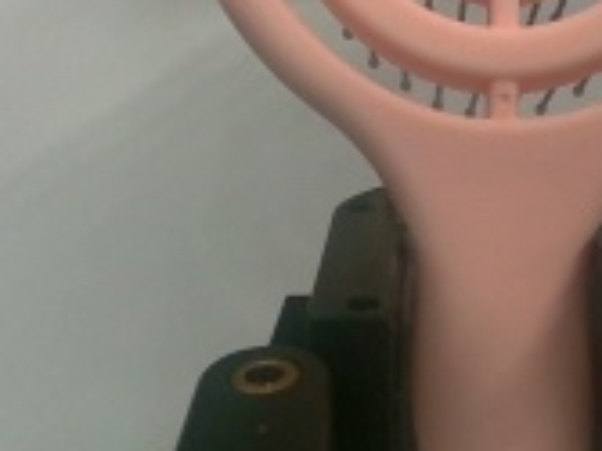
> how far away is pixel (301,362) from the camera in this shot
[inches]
About 2.8 inches
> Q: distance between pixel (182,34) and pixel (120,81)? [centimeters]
About 2.6 centimeters
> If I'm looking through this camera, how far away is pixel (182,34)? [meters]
About 0.267 meters
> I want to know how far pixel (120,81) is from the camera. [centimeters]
About 26.0 centimeters
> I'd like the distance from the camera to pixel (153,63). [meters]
About 0.262 meters
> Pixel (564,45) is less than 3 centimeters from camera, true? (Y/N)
N
